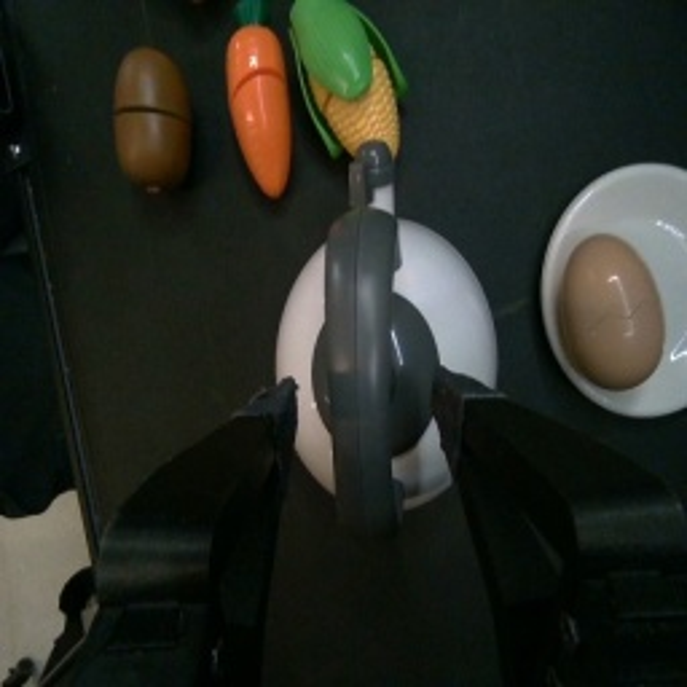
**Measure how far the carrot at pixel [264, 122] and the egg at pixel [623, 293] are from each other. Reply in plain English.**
roughly 172 mm

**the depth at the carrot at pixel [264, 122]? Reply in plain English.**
About 203 mm from the camera.

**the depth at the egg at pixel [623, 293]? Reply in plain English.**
Roughly 178 mm from the viewpoint.

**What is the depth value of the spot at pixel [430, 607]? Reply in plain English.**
226 mm from the camera.

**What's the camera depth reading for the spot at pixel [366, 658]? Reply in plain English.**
Somewhere near 231 mm.

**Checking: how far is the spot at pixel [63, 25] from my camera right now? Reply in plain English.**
About 249 mm from the camera.

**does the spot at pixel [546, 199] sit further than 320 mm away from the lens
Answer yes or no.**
no

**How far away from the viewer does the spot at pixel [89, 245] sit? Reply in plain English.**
Roughly 245 mm.

